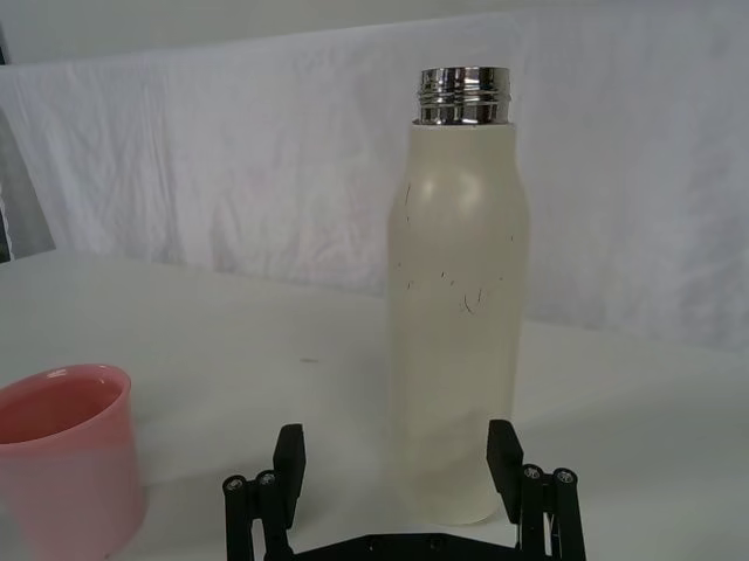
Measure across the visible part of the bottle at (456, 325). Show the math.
Real size ~ 22.4 cm
Opposite edges: (453, 524), (461, 68)
Size in the image = sqrt((461 - 453)**2 + (524 - 68)**2) = 456 px
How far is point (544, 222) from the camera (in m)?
0.508
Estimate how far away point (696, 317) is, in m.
0.487
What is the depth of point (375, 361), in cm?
41.8
